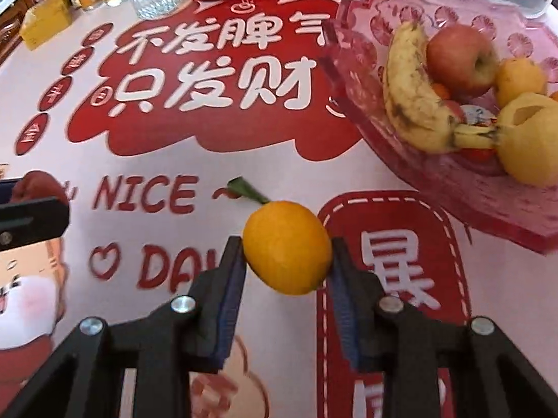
**From the camera's point of view, does the yellow pear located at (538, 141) need to move closer or farther to get to the orange located at (288, 249)?**
closer

**Horizontal centring check: should the banana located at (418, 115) move left or right, with the camera held still?**
left

**At a 1.5 centimeters opening, is the orange located at (288, 249) too wide for the gripper fingers?**
yep

